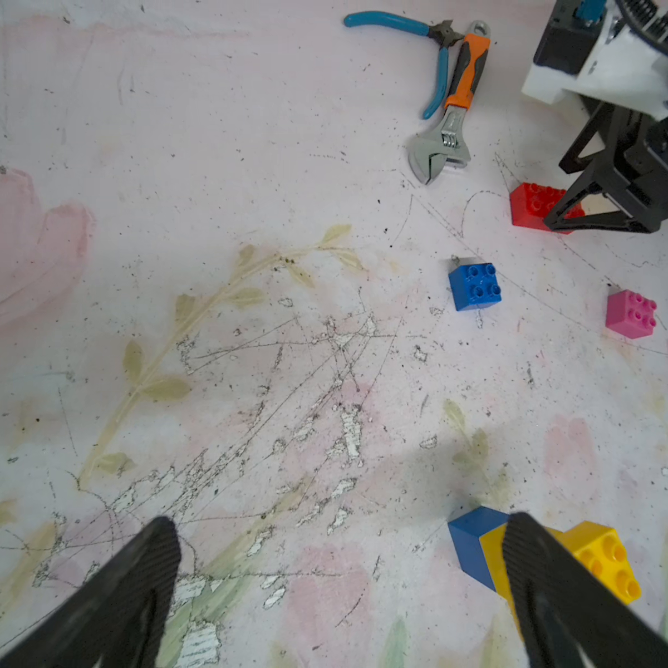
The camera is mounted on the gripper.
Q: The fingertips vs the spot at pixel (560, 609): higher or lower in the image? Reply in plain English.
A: In the image, the fingertips appear higher than the spot at pixel (560, 609).
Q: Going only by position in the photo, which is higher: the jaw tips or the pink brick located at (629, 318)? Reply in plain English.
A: The pink brick located at (629, 318) is higher in the photo.
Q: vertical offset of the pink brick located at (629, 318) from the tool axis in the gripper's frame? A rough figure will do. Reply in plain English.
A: The gripper's vertical error to the pink brick located at (629, 318), expressed in its own frame, is 6 centimetres down.
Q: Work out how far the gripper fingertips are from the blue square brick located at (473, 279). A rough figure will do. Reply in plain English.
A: The separation between the fingertips and the blue square brick located at (473, 279) measures 25 centimetres.
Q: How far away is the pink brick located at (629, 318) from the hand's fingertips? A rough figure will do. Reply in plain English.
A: The gap between the jaw tips and the pink brick located at (629, 318) is about 36 centimetres.
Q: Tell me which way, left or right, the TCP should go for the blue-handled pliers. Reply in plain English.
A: To reach the blue-handled pliers, the hand has to go right.
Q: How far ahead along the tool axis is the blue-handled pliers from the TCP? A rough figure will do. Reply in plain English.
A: Along the gripper's pointing direction, the blue-handled pliers lie ahead of the fingertips by 40 centimetres.
